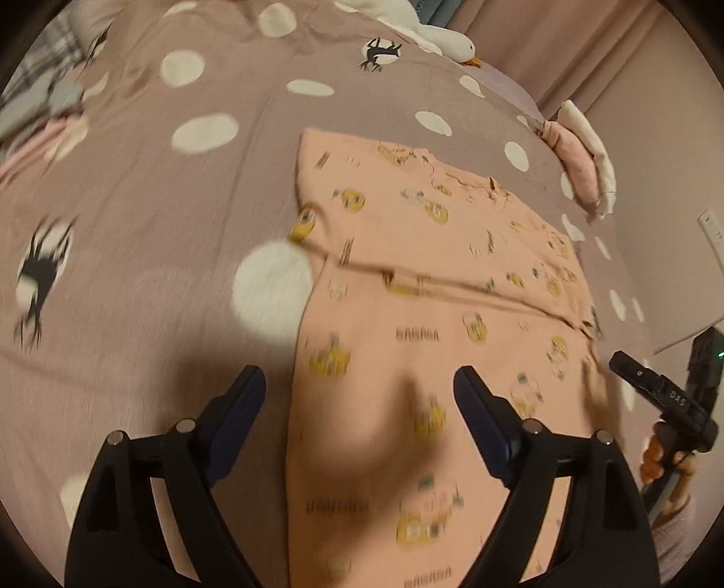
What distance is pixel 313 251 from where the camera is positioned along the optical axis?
17.4 cm

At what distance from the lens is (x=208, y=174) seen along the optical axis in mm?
178

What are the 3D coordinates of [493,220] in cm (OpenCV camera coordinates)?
(14.8, -8.5, 28.1)

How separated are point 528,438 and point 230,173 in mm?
241

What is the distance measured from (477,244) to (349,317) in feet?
0.47

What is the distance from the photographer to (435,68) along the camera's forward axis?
37.6 cm

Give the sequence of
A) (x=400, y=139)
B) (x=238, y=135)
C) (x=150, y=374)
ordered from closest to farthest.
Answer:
1. (x=150, y=374)
2. (x=238, y=135)
3. (x=400, y=139)

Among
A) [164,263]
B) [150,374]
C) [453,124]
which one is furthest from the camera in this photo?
[453,124]

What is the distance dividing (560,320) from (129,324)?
1.220ft

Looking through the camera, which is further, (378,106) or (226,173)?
(378,106)

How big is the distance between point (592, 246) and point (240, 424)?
652 millimetres

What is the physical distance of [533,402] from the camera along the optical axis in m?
0.18

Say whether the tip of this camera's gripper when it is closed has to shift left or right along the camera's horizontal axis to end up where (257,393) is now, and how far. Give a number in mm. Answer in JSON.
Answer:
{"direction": "left", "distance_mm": 41}

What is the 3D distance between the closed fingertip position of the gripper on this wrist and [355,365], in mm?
18

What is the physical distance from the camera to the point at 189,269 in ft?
0.47

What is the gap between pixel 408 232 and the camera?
20.3cm

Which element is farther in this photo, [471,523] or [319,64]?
[319,64]

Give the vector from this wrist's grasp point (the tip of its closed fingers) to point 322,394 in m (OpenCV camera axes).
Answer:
(-0.020, 0.015, 0.003)

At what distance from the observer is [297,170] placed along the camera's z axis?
212 millimetres

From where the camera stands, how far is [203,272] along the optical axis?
0.14 metres

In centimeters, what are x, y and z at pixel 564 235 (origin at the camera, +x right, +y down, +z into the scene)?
(30.5, -9.2, 33.3)

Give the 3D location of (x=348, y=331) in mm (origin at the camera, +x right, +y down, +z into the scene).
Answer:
(-8, 20, 155)

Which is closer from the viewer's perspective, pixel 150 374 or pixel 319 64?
pixel 150 374

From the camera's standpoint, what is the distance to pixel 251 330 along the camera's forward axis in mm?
141

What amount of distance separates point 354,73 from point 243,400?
0.47 metres

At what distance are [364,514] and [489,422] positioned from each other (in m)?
0.09

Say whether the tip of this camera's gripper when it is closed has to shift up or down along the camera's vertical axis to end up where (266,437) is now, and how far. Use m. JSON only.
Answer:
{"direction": "down", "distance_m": 0.034}
